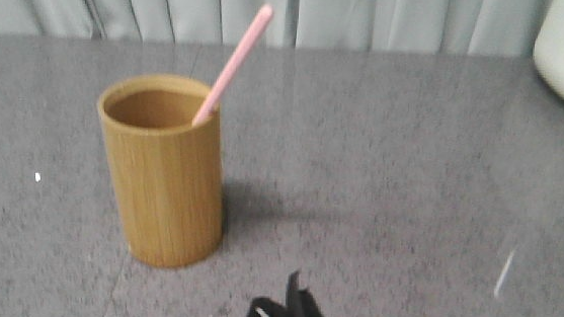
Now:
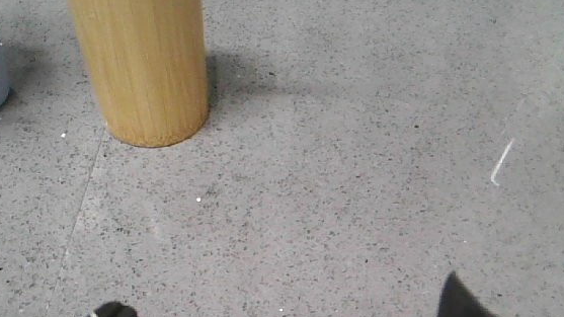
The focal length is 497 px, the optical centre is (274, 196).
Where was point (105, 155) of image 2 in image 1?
[127, 276]
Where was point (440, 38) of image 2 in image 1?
[431, 171]
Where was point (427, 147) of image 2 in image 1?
[424, 270]
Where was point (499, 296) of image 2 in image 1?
out of view
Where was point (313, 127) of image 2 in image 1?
[317, 250]
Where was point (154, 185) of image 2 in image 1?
[169, 305]
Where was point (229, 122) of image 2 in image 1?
[240, 245]
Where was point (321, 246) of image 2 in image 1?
out of view
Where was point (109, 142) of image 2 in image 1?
[131, 264]
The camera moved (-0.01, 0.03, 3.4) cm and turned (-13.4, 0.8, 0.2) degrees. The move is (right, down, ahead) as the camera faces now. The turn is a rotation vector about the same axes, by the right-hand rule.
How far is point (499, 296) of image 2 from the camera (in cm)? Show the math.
Match in image 1: out of view, so can't triangulate
Estimated depth ≈ 30.1 cm
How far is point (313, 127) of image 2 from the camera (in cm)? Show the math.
Match in image 1: (317, 250)
Lens distortion: small
Without the rotation = (317, 250) rotated by (13.4, -0.8, -0.2) degrees = (310, 133)
Parallax in y = 133 - 127 = 6 px, too small to triangulate
Estimated depth ≈ 38.4 cm
